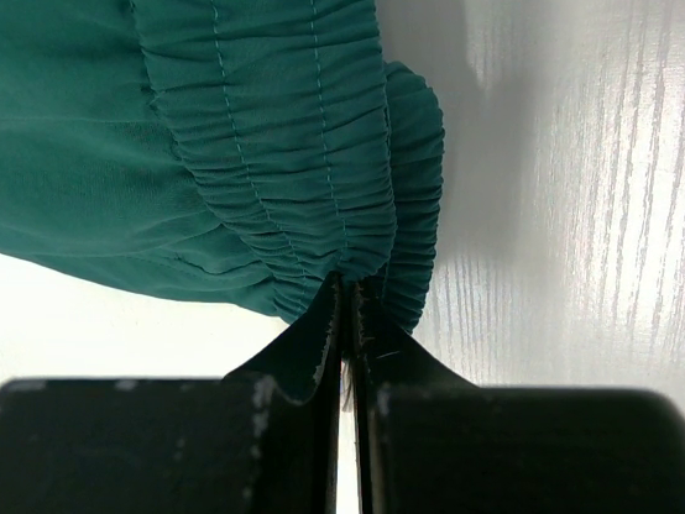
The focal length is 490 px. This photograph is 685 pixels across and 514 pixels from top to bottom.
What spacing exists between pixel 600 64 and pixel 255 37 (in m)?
0.108

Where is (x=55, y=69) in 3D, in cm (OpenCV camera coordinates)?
(-9.9, -6.5, 16.5)

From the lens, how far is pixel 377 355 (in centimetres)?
9.1

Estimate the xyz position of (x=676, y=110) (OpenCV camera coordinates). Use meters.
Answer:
(0.103, -0.045, 0.145)

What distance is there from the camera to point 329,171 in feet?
0.520

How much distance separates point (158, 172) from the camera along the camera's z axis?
18.1 centimetres

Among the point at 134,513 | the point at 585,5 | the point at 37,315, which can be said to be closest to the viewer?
the point at 134,513

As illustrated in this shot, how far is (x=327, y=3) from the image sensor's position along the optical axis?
0.140 metres

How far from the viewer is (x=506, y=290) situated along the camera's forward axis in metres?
0.180

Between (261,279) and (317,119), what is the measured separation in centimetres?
7.5

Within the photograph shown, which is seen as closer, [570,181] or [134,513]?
[134,513]

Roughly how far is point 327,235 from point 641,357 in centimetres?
12.1

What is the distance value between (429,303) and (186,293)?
0.119m

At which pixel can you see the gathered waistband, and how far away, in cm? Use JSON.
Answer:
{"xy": [281, 148], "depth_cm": 16.0}

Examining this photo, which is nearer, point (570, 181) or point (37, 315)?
point (570, 181)

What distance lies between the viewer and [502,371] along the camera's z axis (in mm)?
190

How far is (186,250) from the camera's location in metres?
0.202

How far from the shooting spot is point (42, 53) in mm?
164
